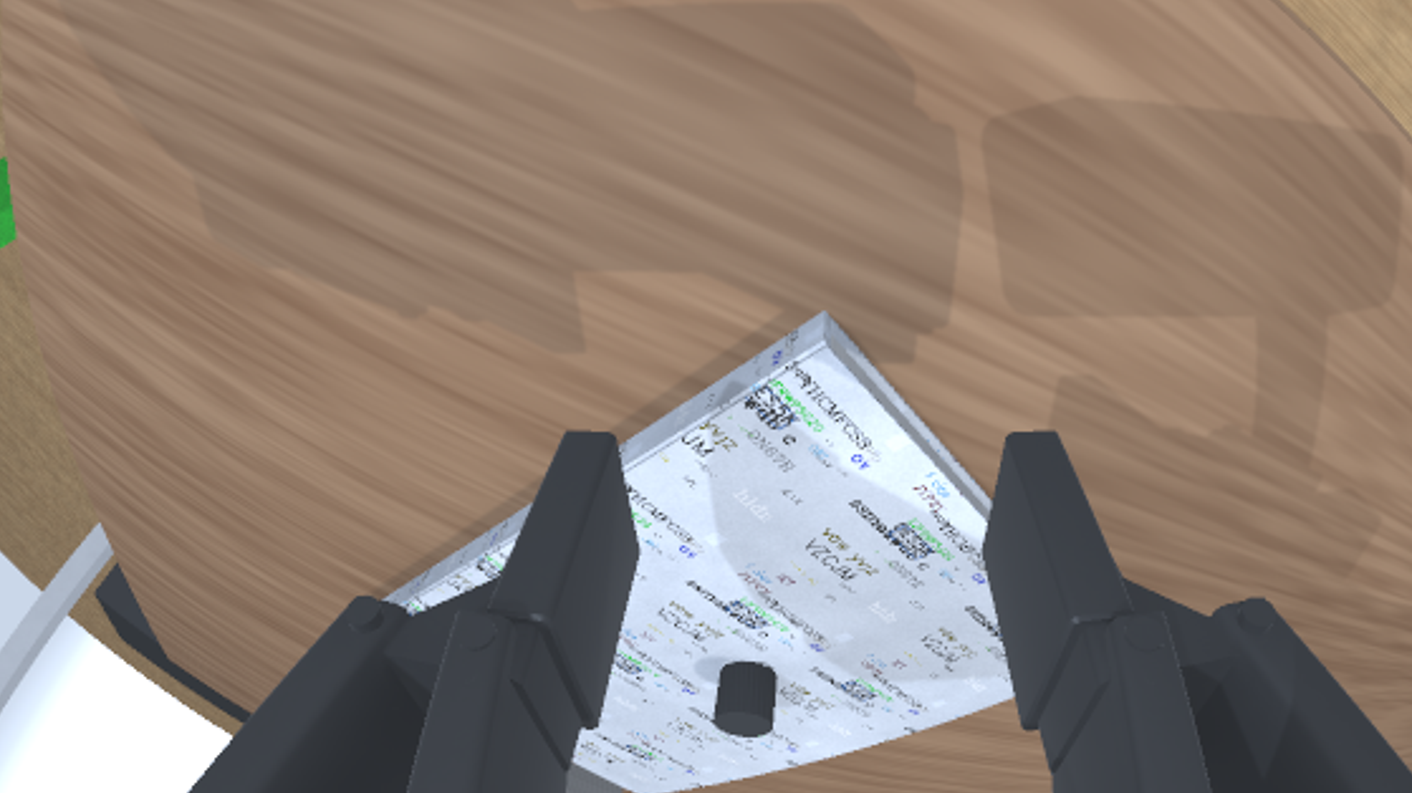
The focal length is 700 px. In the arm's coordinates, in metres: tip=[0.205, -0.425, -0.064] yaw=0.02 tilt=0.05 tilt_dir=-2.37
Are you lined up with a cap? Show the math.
Cap: at (746, 700)
Spot straight below the gripper: (817, 379)
Offset right in the picture ≈ -0.018 m
Offset up in the picture ≈ -0.100 m
Picture right, in the arm's axes = (cos(yaw), sin(yaw)) = (cos(0.02), sin(0.02)) = (1.000, 0.020)
Picture up, in the arm's axes = (-sin(yaw), cos(yaw)) = (-0.020, 1.000)
Move = offset right × picture right + offset up × picture up = -0.018 × (1.000, 0.020) + (-0.100) × (-0.020, 1.000) = (-0.016, -0.100) m
New position = tip + move = (0.205, -0.425) + (-0.016, -0.100) = (0.189, -0.525) m
Distance to move = √((-0.016)² + (-0.100)²) = 0.101 m
Lined up (within 0.02 m)? 0.101 ≥ 0.02, so no
